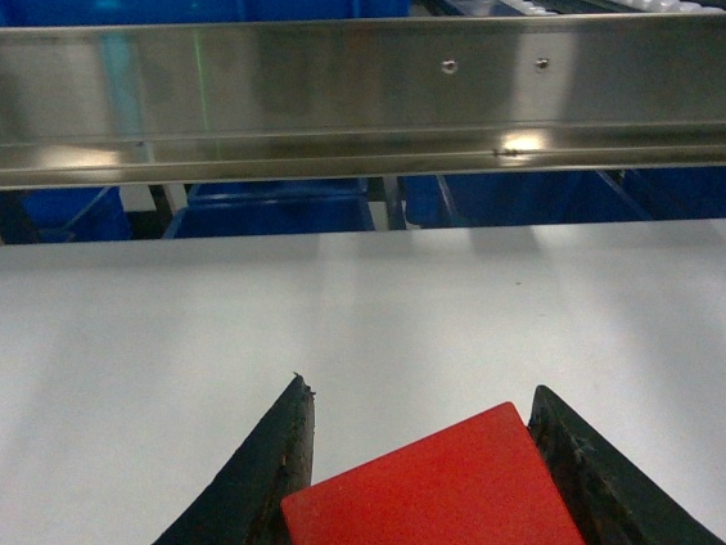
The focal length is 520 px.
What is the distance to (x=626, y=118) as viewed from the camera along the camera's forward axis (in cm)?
34.9

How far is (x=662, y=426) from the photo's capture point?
31.1 centimetres

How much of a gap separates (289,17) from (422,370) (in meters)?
0.24

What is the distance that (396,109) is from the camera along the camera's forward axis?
1.099 feet

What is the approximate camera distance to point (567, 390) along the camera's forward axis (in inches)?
13.08

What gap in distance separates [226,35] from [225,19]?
0.02 metres

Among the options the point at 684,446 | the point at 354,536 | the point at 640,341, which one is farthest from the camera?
the point at 640,341

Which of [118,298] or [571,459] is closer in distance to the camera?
[571,459]

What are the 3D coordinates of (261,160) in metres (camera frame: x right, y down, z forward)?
(-0.069, -0.077, 0.358)

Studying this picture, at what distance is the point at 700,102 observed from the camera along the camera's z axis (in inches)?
13.50

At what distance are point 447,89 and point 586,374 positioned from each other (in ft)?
0.68

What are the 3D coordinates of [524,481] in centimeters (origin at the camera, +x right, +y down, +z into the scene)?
(2.3, 3.0, 7.2)

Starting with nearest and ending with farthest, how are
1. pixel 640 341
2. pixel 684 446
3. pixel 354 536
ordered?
pixel 354 536 < pixel 684 446 < pixel 640 341

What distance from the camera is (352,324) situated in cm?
37.6

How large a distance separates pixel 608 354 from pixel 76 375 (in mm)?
362

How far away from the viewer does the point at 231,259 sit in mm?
430

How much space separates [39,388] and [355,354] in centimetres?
20.9

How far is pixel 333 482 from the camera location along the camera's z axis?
2.87 inches

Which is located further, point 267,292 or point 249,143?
point 267,292

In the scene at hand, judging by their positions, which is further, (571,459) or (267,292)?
(267,292)

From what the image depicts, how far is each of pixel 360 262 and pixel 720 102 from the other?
0.28m

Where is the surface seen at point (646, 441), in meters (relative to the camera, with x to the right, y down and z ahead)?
(0.171, 0.102, 0.304)

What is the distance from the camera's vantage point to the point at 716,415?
316 mm
